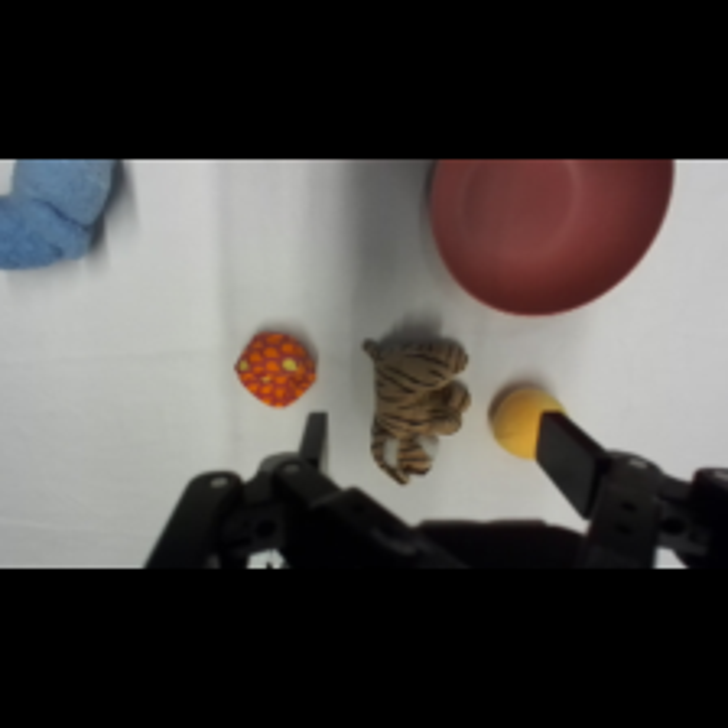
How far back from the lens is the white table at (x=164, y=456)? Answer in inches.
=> 17.0 in
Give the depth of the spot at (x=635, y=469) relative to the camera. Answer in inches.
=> 4.2 in
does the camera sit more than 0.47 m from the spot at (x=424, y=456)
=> No
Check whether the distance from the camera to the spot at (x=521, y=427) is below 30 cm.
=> No
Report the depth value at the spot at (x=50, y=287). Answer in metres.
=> 0.376 m
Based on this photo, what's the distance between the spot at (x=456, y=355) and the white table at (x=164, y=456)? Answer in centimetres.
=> 33.1 cm
